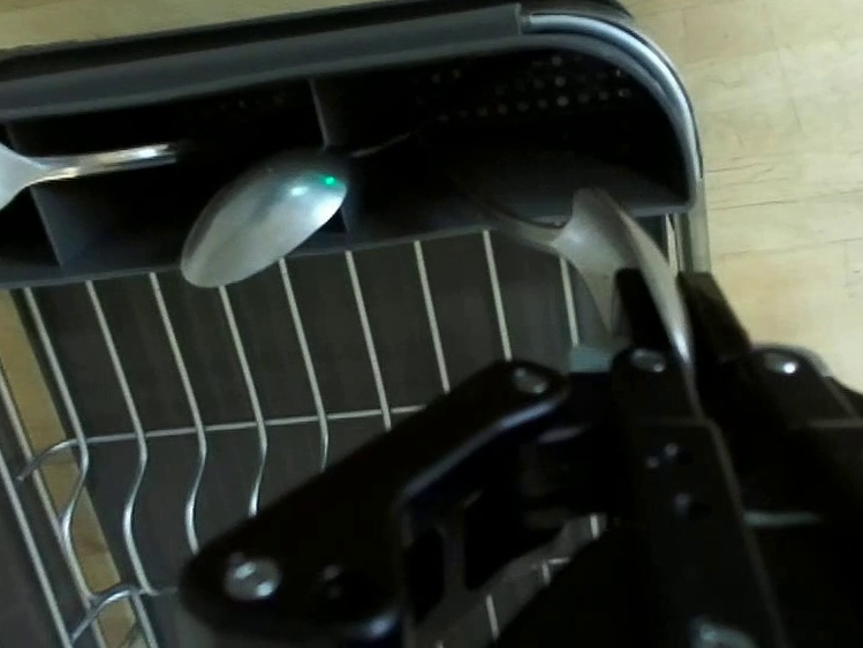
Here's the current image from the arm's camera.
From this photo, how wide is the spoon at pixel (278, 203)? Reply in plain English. It measures about 25 mm.
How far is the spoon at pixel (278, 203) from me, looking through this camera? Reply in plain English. The depth is 234 mm.
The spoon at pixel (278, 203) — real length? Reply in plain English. 56 mm or so.
